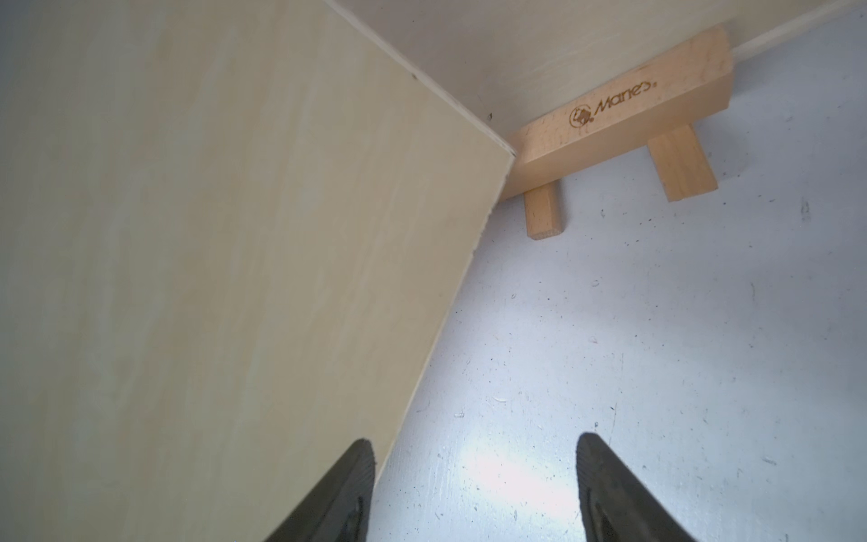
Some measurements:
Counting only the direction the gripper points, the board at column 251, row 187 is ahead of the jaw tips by six centimetres.
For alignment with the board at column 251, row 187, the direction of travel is left.
